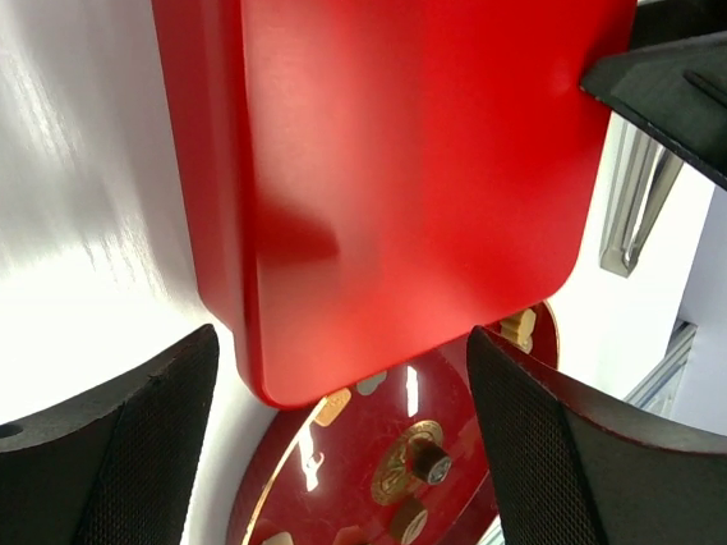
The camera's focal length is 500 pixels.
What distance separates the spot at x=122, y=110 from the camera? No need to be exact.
That's 163 mm.
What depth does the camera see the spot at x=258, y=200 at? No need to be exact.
Looks like 134 mm.
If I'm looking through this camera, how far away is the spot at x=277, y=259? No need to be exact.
The depth is 146 mm.
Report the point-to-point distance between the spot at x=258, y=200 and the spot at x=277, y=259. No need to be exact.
My estimate is 20 mm.
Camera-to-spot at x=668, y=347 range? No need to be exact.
About 763 mm from the camera.
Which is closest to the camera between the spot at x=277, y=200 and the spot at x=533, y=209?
The closer one is the spot at x=277, y=200.
